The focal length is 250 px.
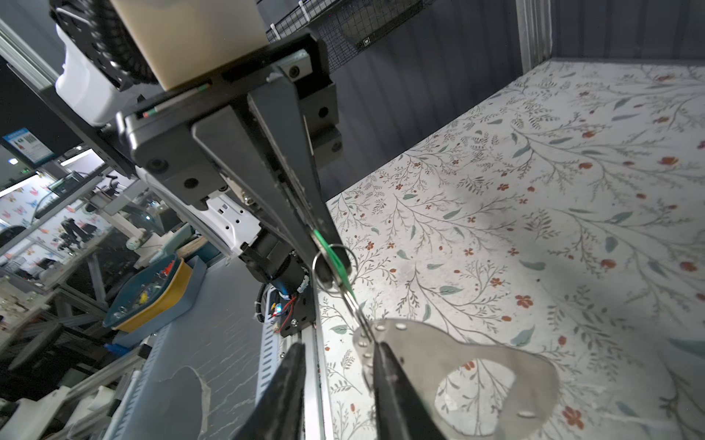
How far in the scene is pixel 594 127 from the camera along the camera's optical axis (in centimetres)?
40.4

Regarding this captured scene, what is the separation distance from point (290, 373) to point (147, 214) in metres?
1.347

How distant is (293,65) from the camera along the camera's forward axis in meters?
0.121

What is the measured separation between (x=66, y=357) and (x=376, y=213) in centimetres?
290.1

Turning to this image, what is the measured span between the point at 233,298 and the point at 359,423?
1.400ft

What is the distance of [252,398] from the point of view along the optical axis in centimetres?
38.8

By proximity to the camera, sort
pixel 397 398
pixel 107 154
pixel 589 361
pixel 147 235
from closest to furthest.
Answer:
pixel 397 398 < pixel 589 361 < pixel 107 154 < pixel 147 235

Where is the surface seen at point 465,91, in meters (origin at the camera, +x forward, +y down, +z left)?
(0.685, -0.319, -0.349)

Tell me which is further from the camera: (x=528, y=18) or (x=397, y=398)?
(x=528, y=18)

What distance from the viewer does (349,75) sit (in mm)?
614

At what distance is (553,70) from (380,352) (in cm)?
76.4

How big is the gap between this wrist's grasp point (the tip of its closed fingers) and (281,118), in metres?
0.092

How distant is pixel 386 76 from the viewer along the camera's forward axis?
0.631m

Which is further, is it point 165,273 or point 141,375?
point 165,273

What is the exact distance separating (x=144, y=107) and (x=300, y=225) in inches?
3.29

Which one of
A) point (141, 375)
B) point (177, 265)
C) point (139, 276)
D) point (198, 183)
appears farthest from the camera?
point (139, 276)

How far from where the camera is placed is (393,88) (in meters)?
0.648

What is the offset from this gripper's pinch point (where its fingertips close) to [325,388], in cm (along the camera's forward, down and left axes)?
(24.8, 17.5, 1.8)

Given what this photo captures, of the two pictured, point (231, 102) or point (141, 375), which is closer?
point (231, 102)

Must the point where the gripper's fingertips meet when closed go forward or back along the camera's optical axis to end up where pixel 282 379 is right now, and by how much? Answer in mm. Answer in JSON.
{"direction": "back", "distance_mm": 22}

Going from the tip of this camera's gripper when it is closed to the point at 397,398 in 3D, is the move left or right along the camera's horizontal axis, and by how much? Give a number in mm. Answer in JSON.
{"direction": "right", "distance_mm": 17}

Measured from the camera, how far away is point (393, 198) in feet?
1.819

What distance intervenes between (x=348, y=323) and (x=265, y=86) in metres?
0.362

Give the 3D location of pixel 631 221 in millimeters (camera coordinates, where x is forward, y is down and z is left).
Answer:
(288, 7, -341)

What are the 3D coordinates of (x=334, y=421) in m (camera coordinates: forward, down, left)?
(0.308, 0.242, 0.006)

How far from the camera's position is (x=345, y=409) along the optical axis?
1.020 ft

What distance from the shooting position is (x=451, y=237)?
0.403 m
